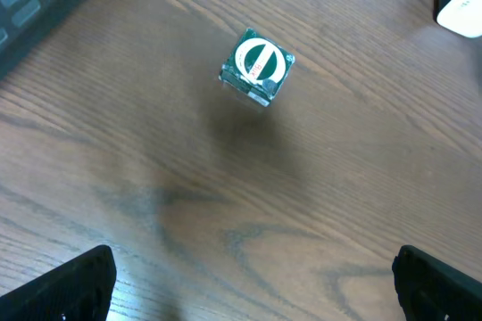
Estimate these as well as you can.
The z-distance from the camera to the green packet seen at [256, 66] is 0.30 m.
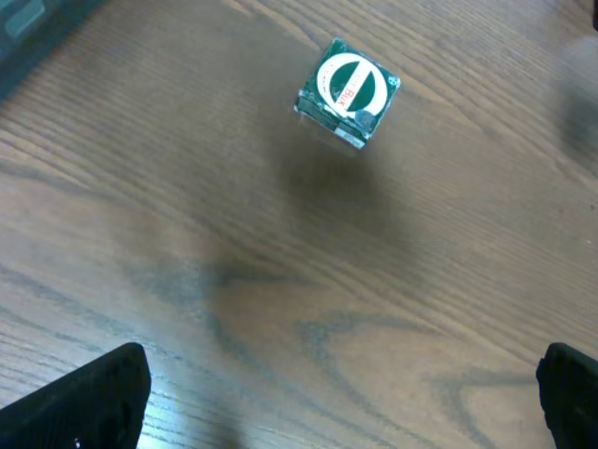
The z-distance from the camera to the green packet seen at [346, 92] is 0.30 m.
